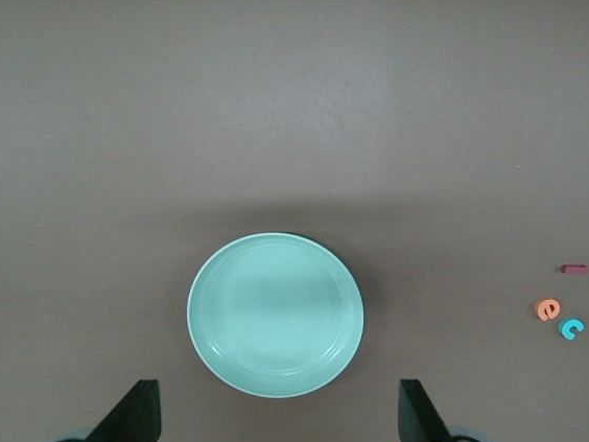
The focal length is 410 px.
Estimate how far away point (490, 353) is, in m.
0.482
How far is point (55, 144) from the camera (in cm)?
44.0
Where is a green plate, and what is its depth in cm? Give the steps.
Location: (276, 306)
Endpoints: (187, 315), (362, 315)
Apparent size = 362 - 187 = 175 px
Real size ~ 19.5 cm
Distance = focal length * real size / apparent size = 410 * 19.5 / 175 = 45.7 cm
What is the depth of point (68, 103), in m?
0.431
